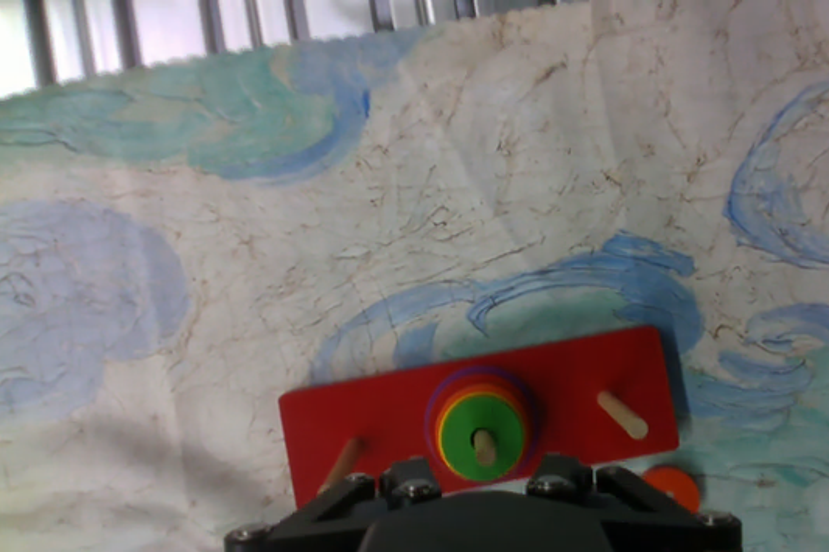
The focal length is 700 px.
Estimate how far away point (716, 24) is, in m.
0.342
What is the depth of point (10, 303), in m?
0.325
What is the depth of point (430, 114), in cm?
33.5
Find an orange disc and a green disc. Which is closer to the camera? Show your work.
Orange disc: pixel (680, 481), depth ≈ 33.4 cm
Green disc: pixel (482, 412), depth ≈ 29.2 cm
Compare the depths: 29.2 < 33.4
Answer: green disc
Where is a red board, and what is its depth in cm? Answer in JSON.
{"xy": [369, 409], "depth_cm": 32.2}
